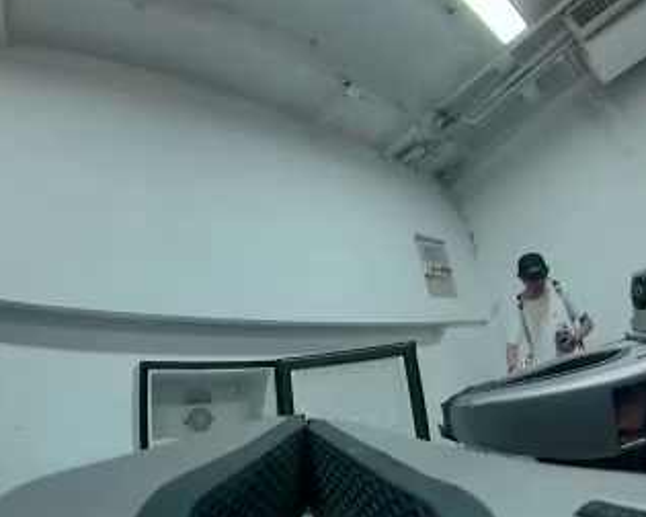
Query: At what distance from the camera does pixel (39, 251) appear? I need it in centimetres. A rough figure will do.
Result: 101cm
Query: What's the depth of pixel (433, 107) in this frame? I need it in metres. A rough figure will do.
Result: 2.43m
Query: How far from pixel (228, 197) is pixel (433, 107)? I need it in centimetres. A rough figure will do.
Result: 191cm
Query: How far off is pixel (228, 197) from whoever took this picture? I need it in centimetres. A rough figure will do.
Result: 165cm
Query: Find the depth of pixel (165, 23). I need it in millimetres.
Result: 1461mm
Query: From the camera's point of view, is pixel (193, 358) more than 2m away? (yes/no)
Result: no
